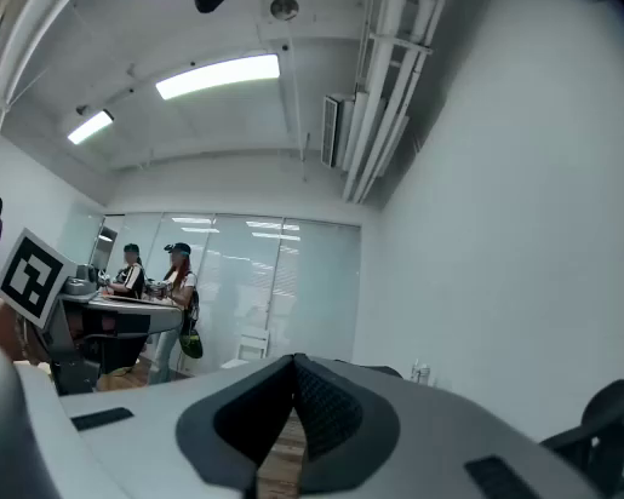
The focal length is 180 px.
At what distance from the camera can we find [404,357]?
50.32 inches

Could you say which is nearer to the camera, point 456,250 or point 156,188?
point 456,250

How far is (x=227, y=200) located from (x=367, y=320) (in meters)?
2.535

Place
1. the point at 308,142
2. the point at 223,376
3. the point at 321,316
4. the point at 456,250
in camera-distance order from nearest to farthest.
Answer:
1. the point at 223,376
2. the point at 456,250
3. the point at 321,316
4. the point at 308,142

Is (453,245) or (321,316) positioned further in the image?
(321,316)

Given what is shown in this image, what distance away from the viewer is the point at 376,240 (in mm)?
2400

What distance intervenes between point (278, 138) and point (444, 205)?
7.353ft

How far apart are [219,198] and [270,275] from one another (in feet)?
4.796

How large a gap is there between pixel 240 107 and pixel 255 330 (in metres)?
2.787

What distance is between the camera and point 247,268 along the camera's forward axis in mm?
2249

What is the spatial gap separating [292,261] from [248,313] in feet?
2.788

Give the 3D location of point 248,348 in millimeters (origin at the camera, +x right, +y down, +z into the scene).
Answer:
(-732, 1161, 1890)

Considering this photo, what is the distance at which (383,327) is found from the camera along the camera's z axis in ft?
5.822

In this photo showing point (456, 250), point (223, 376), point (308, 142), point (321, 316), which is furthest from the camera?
point (308, 142)

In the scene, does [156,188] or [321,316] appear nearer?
[321,316]

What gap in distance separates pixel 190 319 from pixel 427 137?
115.44 inches

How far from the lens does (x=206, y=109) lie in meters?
1.893

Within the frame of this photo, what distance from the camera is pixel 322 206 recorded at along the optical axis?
8.392 ft

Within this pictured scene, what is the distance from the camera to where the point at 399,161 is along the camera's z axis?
2028 mm

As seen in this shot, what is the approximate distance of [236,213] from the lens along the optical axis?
2472 mm

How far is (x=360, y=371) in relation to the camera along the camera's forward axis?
0.271 feet

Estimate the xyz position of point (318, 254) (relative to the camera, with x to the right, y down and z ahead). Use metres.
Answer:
(0.079, 0.069, 2.341)

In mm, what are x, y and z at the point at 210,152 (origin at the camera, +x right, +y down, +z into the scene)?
(-1657, -1664, 2616)
